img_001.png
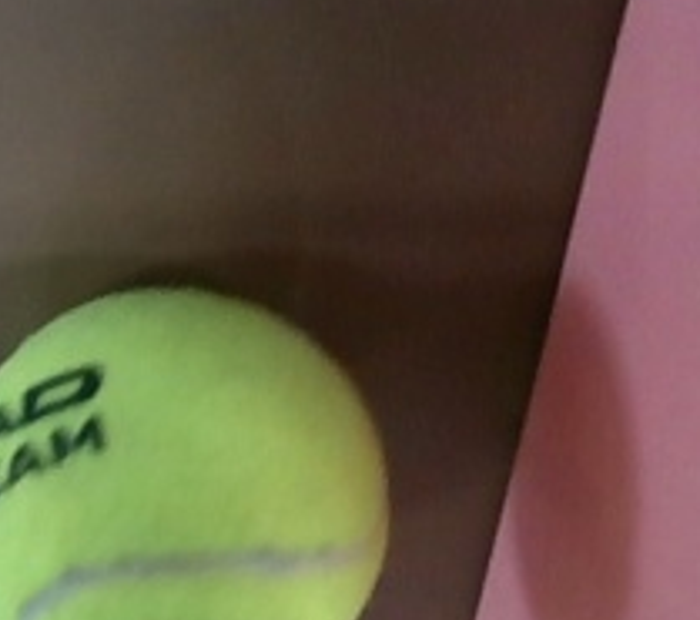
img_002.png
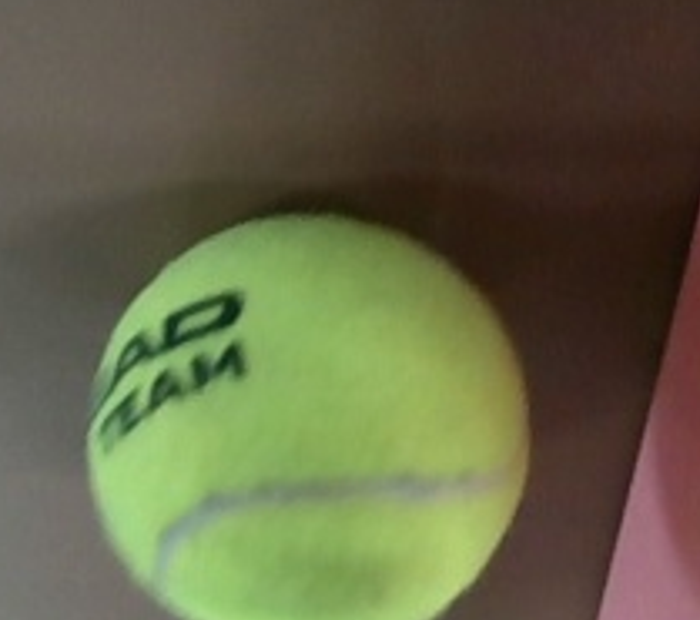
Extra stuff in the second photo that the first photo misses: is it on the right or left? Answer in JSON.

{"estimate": "left"}

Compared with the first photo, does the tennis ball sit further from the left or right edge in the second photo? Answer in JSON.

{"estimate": "left"}

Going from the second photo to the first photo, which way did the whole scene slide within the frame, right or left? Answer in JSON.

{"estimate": "left"}

